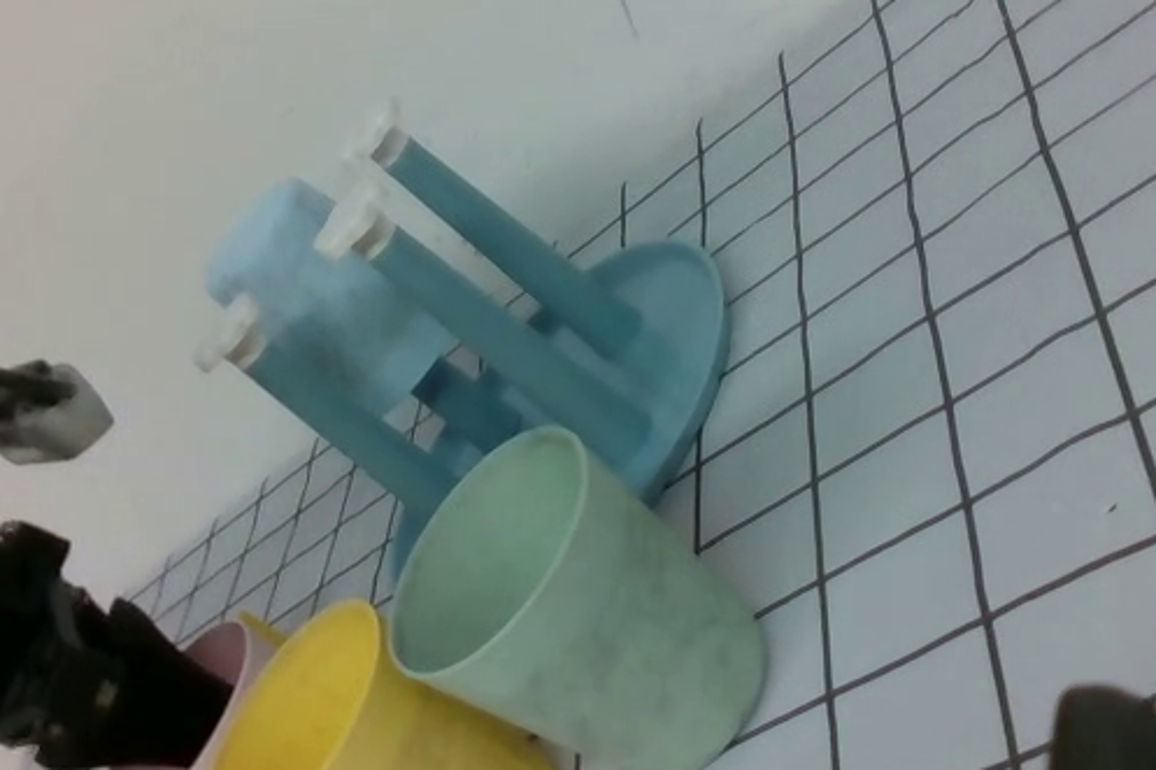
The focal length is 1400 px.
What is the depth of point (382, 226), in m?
0.428
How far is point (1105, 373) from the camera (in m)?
0.351
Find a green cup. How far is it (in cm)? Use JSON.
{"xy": [554, 608], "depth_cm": 32.6}
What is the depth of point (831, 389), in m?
0.428
